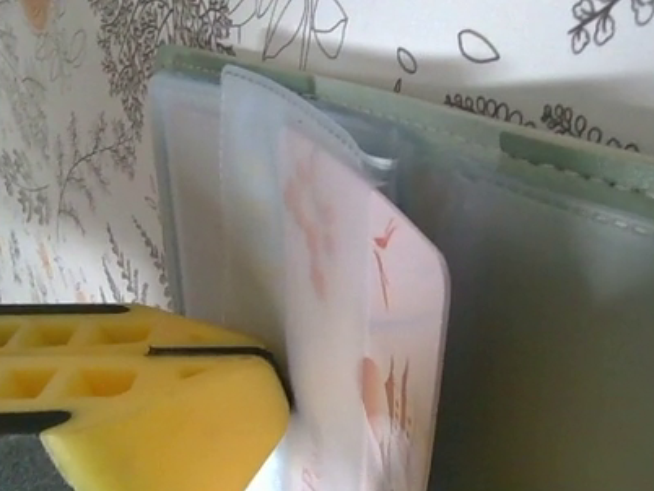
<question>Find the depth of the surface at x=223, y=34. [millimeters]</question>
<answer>~132 millimeters</answer>
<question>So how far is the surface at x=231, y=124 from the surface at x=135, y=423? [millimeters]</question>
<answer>~54 millimeters</answer>
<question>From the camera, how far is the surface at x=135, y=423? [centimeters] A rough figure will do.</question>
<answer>~10 centimeters</answer>
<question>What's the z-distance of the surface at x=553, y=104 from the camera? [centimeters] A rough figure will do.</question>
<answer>~7 centimeters</answer>
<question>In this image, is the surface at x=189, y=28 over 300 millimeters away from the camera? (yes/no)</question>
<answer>No</answer>
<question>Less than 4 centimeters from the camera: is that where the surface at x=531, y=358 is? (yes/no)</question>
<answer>No</answer>
